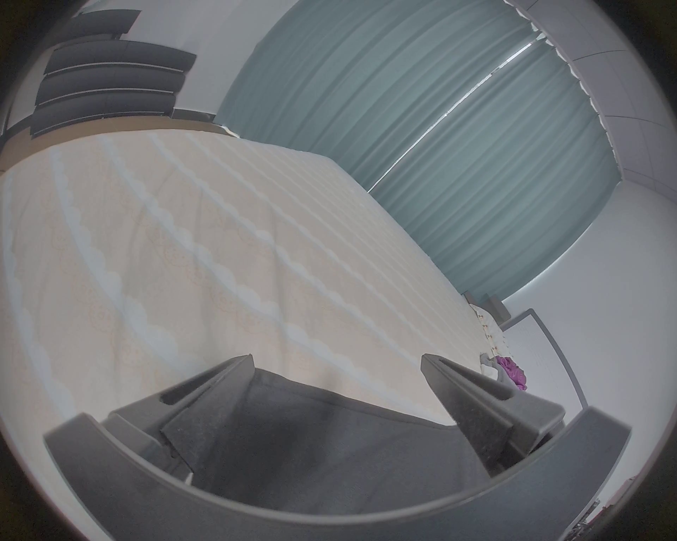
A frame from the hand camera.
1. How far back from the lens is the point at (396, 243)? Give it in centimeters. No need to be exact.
67 centimeters, roughly.
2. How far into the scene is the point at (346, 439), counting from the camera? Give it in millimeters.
That's 108 millimeters.
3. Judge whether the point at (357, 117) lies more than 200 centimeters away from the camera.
No
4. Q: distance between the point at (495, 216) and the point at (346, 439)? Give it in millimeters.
roughly 1730 millimeters
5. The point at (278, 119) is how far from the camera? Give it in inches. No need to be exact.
Roughly 46 inches.
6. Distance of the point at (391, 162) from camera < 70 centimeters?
No
